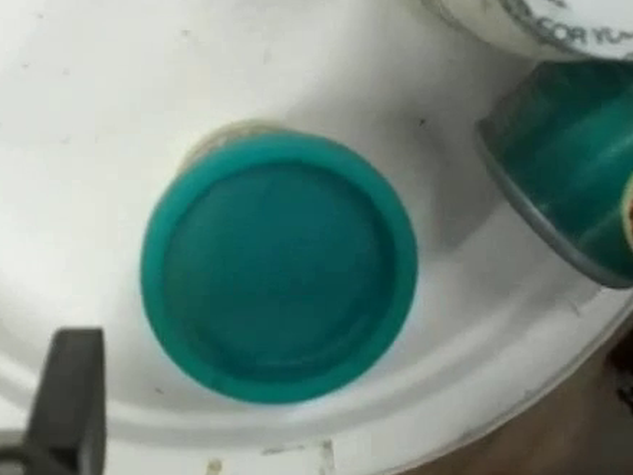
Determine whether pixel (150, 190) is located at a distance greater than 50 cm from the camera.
no
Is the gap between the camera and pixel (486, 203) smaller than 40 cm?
yes
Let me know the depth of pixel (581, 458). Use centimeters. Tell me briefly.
Pixel (581, 458) sits about 27.8 cm away.
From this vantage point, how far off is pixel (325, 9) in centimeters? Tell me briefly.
23.0 cm.
